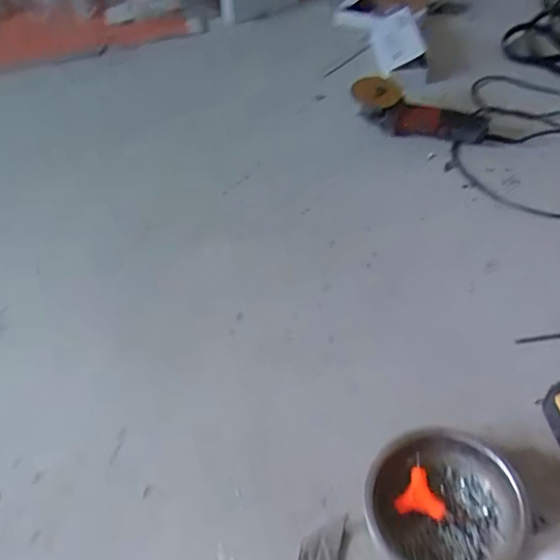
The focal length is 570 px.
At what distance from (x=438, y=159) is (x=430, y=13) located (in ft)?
1.60

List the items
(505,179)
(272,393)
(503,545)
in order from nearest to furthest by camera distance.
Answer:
(503,545) → (272,393) → (505,179)

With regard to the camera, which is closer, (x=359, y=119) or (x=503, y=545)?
(x=503, y=545)

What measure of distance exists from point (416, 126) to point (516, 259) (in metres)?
0.36

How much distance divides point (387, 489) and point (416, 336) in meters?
0.27

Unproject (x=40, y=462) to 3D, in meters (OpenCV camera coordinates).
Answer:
(-0.335, 0.256, 0.803)

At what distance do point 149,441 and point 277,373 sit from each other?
212 mm

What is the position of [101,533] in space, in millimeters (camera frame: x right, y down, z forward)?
(-230, 326, 738)

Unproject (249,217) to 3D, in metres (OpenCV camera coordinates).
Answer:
(-0.058, -0.118, 1.092)

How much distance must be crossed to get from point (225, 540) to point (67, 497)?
0.22 meters

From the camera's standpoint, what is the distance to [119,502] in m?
0.77

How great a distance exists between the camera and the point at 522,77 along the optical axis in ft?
4.16

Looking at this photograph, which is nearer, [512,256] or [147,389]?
[147,389]

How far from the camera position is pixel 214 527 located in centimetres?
75.2

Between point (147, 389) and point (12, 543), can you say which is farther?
point (147, 389)

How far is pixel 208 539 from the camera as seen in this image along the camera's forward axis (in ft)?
2.43

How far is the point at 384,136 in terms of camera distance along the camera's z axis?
3.776ft

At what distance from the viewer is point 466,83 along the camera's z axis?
136.0 centimetres

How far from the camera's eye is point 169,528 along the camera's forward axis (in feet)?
2.46

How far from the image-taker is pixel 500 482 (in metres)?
0.72

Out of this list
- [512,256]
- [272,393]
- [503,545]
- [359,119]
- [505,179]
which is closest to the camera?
[503,545]

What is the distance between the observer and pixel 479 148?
1.14m

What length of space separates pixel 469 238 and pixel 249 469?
1.780 feet
